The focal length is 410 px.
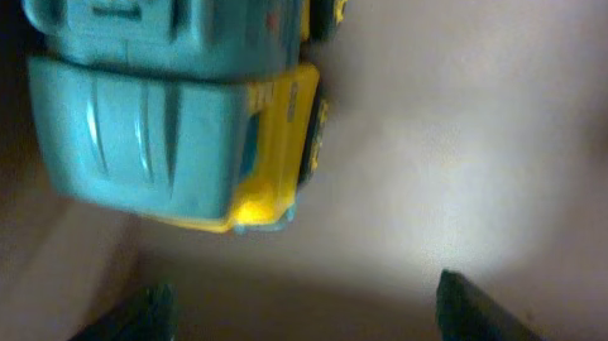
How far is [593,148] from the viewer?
0.129 metres

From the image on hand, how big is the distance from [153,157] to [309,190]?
0.259 ft

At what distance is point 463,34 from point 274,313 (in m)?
0.123

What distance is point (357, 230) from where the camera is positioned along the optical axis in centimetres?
15.0

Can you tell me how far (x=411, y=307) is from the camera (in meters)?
0.158

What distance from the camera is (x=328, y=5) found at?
9.8 cm

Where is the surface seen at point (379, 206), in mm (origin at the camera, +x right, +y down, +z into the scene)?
(26, 12, 145)

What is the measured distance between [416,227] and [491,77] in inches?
2.20

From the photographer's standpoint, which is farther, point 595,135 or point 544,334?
point 544,334

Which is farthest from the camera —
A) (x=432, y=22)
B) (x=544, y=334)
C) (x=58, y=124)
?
(x=544, y=334)

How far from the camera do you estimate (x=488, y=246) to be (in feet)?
0.477

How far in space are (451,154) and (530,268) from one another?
0.167 ft

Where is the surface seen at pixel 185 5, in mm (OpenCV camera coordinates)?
(-18, -25, 61)

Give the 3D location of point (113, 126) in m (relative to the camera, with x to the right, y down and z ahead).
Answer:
(-0.033, -0.008, 0.071)

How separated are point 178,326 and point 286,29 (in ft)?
0.469

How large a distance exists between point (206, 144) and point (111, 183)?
2.0 centimetres

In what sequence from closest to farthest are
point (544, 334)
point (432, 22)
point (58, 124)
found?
point (58, 124), point (432, 22), point (544, 334)

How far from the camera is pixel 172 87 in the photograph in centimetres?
6.7

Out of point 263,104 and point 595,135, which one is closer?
point 263,104

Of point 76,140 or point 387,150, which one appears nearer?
point 76,140

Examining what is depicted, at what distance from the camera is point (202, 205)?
0.078 metres

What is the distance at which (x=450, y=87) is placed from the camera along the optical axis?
12.8cm

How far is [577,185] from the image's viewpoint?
0.438ft
